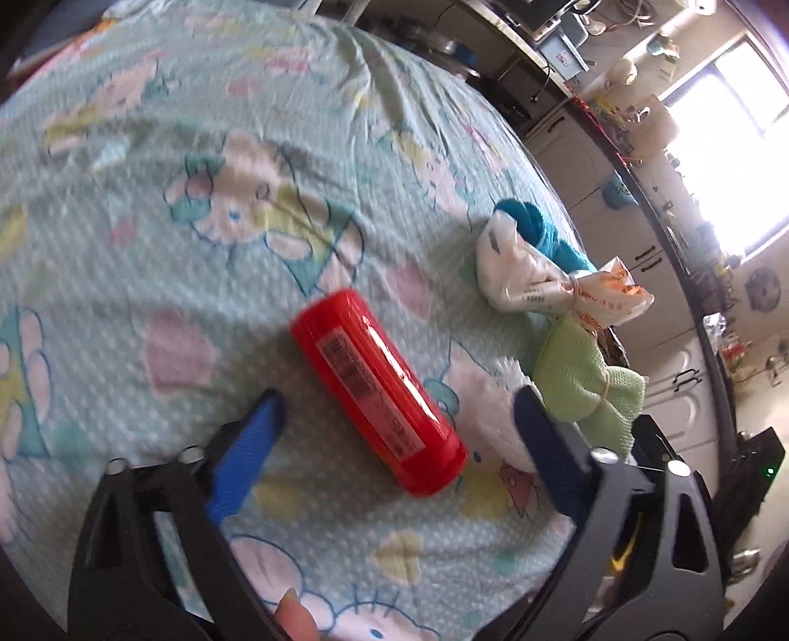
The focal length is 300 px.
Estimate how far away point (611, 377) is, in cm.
19.0
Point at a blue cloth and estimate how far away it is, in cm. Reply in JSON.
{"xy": [538, 230], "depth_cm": 23.8}
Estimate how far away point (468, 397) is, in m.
0.17
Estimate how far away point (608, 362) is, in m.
0.29
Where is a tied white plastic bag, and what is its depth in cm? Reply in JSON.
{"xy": [516, 279], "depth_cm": 18.3}
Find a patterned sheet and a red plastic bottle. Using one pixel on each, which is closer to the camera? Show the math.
Patterned sheet: pixel (206, 167), depth ≈ 13.3 cm
Red plastic bottle: pixel (340, 337), depth ≈ 11.0 cm
Comparison: 11.0 < 13.3
Closer: red plastic bottle
